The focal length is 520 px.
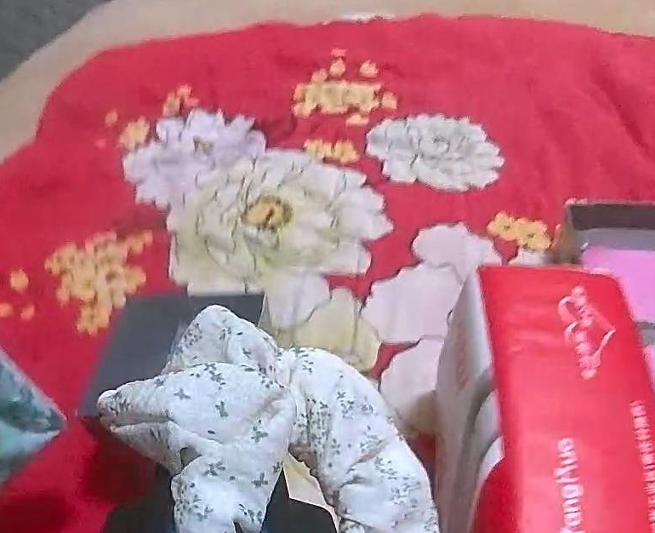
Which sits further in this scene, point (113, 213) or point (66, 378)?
point (113, 213)

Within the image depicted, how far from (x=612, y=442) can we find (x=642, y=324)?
0.509 feet

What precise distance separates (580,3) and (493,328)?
2.397 ft

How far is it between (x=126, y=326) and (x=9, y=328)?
14.8 cm

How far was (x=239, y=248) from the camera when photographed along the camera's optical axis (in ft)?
1.123

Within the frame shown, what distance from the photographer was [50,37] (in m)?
0.893

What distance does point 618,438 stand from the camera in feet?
0.466

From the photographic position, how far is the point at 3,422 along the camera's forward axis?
153mm

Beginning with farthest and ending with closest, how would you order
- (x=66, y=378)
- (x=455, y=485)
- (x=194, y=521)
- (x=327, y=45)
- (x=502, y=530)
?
(x=327, y=45) → (x=66, y=378) → (x=455, y=485) → (x=502, y=530) → (x=194, y=521)

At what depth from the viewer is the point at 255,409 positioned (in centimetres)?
10.4

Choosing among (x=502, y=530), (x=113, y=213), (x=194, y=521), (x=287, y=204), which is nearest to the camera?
(x=194, y=521)

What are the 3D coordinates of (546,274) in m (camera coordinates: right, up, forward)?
(0.085, -0.001, 0.190)

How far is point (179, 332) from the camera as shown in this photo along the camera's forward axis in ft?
0.745

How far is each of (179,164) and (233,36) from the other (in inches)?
9.87

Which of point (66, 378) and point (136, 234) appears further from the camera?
point (136, 234)

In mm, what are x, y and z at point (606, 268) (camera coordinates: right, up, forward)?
(172, 3, 290)

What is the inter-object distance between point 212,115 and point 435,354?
34.2 cm

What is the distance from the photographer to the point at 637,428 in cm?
14.4

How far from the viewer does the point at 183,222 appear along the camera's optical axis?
0.382 m

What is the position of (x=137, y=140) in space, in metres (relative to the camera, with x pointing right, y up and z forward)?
(-0.183, 0.128, 0.487)

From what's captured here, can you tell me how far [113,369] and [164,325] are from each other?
3.1 cm

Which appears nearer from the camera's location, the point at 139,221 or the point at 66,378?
the point at 66,378

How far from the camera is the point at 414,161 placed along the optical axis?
1.308 ft
